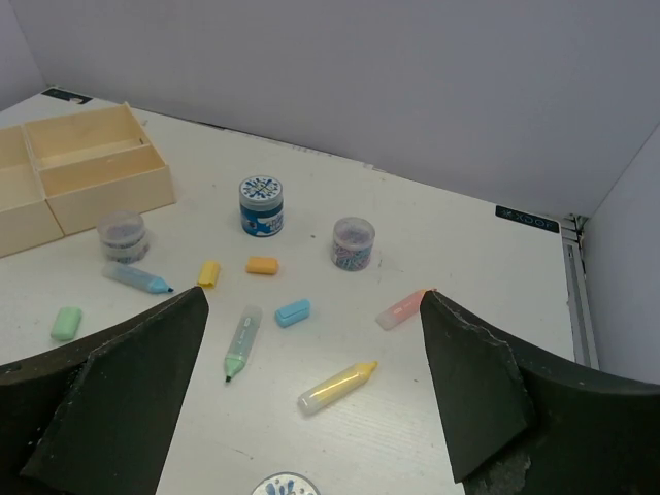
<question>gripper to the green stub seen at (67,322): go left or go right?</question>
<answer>left</answer>
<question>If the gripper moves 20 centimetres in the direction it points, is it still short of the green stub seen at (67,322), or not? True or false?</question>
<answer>false</answer>
